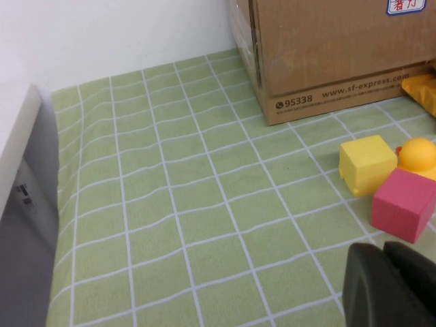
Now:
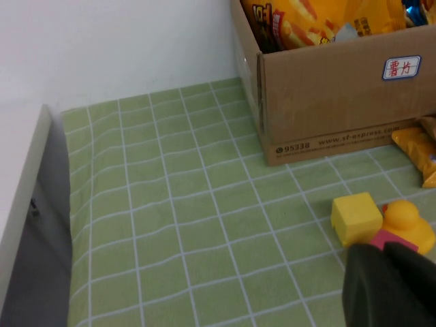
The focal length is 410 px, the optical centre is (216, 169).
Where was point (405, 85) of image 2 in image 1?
[412, 21]
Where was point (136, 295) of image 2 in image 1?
[125, 257]
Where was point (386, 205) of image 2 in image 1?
[400, 147]
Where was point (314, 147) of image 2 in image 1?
[317, 101]
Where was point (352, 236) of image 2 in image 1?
[364, 181]
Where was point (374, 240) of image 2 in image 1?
[388, 181]
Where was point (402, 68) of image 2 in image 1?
[408, 1]
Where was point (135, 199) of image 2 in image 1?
[126, 166]
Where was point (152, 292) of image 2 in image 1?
[143, 254]
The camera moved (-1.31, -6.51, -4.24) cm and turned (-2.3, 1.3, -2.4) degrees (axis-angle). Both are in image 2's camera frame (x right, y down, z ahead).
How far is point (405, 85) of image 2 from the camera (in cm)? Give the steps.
Match in image 1: (412, 21)
Lens distortion: small
Without the rotation = (412, 21) rotated by (2.3, -1.3, 2.4) degrees = (410, 12)
Shift in y = 12 − 85 = -73 px
Pixels from centre = 12 − 169 = -157 px
Depth = (focal length × move down − pixels from centre × move ahead) ÷ shift = (410 × (-6.51) − (-157) × (-4.24)) ÷ (-73) = (-2669.1 − 665.68) ÷ (-73) = -3334.78 ÷ (-73) = 45.7 cm
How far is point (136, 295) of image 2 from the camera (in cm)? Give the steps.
Match in image 1: (125, 257)
Lens distortion: small
Without the rotation = (125, 257) rotated by (2.3, -1.3, 2.4) degrees = (113, 236)
Shift in y = 236 − 295 = -59 px
Pixels from centre = 236 − 169 = 67 px
Depth = (focal length × move down − pixels from centre × move ahead) ÷ shift = (410 × (-6.51) − 67 × (-4.24)) ÷ (-59) = (-2669.1 − (-284.08)) ÷ (-59) = -2385.02 ÷ (-59) = 40.4 cm
